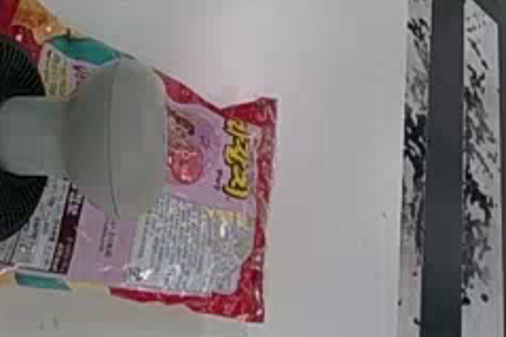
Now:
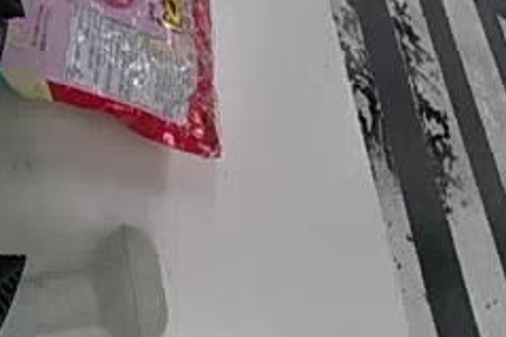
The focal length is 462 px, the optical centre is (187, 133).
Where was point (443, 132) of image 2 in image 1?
[483, 219]
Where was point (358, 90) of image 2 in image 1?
[408, 157]
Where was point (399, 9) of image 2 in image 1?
[474, 79]
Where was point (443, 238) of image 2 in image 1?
[451, 324]
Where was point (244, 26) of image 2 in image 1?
[309, 169]
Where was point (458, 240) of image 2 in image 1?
[466, 333]
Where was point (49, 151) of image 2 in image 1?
[82, 314]
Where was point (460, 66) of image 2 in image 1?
out of view
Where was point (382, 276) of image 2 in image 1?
out of view
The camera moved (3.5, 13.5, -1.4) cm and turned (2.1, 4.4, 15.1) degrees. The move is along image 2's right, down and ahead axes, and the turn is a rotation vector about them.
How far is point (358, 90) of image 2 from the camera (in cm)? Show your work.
Same point in image 1: (408, 157)
Lens distortion: small
Without the rotation = (408, 157) rotated by (-2.1, -4.4, -15.1) degrees = (367, 121)
Shift in y = 121 - 90 = 31 px
Pixels from centre = 121 - 133 = -12 px
Depth = (focal length × move down - pixels from centre × move ahead) / shift = (462 × 13.5 - (-12) × (-1.4)) / 31 = (6237 - 16.8) / 31 = 6220.2 / 31 = 200.7 cm
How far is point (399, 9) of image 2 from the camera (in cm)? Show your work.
Same point in image 1: (474, 79)
Lens distortion: small
Without the rotation = (474, 79) rotated by (-2.1, -4.4, -15.1) degrees = (405, 33)
Shift in y = 33 - 9 = 24 px
Pixels from centre = 33 - 133 = -100 px
Depth = (focal length × move down - pixels from centre × move ahead) / shift = (462 × 13.5 - (-100) × (-1.4)) / 24 = (6237 - 140) / 24 = 6097 / 24 = 254.0 cm
